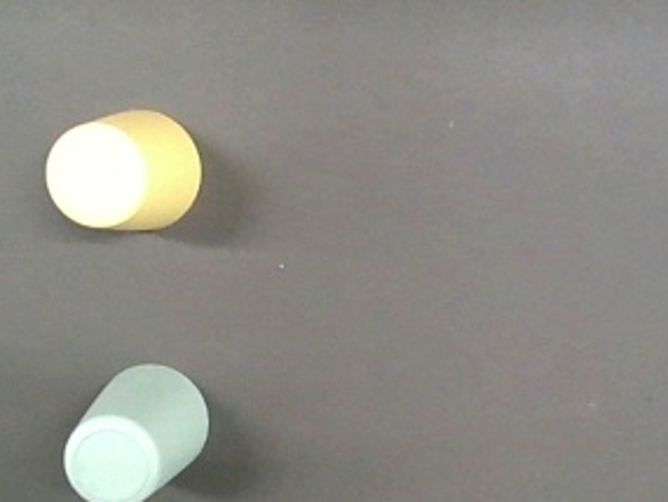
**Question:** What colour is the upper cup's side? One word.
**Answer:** Yellow

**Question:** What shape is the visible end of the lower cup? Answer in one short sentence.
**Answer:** It is round.

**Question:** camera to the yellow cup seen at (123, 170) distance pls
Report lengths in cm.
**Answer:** 50.3 centimetres

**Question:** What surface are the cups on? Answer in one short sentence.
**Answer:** They are on a plain, dark grey surface.

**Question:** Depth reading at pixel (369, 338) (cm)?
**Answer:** 59.1 centimetres

